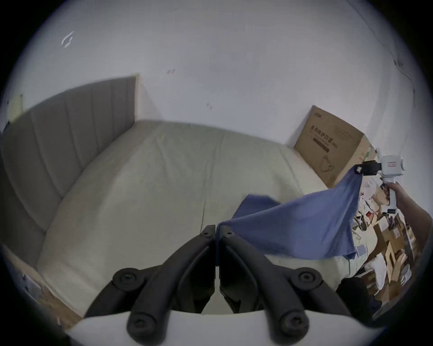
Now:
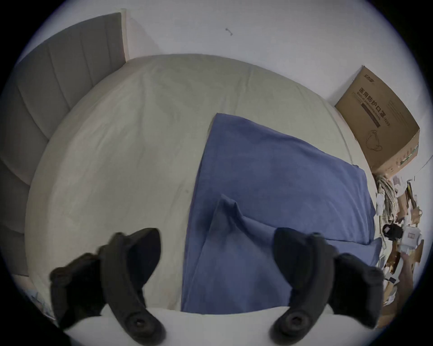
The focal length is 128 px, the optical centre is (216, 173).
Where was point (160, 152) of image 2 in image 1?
[179, 188]
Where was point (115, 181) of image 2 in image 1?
[158, 199]
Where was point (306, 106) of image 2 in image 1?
[260, 158]
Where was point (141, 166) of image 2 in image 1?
[171, 193]
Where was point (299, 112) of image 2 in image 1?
[253, 163]
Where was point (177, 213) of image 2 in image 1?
[189, 211]
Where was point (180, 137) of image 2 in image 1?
[187, 182]
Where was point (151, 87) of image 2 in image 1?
[165, 152]
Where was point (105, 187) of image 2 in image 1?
[152, 201]
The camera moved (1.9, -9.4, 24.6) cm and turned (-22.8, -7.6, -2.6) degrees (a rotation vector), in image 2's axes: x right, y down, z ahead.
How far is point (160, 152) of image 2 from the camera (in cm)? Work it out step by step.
In image 1: (179, 188)
Lens distortion: too large to triangulate
Depth by eye ≈ 18.7 cm
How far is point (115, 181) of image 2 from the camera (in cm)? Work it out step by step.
In image 1: (158, 199)
Lens distortion: too large to triangulate
Depth by eye ≈ 15.5 cm
